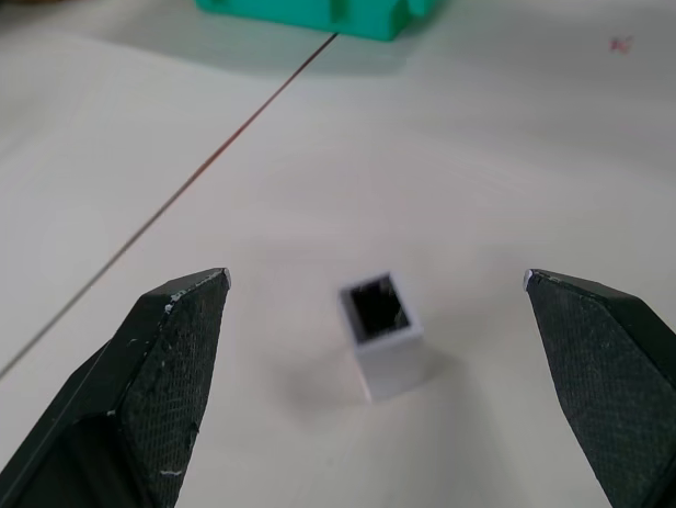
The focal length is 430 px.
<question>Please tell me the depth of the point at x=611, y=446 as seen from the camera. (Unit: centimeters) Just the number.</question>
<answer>7</answer>
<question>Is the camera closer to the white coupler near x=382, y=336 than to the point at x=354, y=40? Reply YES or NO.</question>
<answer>YES</answer>
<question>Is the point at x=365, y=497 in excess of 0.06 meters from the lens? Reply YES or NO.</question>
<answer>YES</answer>
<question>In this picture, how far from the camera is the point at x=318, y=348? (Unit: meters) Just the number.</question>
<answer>0.13</answer>
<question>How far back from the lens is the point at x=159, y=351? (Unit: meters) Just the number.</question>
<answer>0.07</answer>
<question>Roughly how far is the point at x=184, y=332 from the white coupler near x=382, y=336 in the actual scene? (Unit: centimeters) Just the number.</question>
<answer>5</answer>
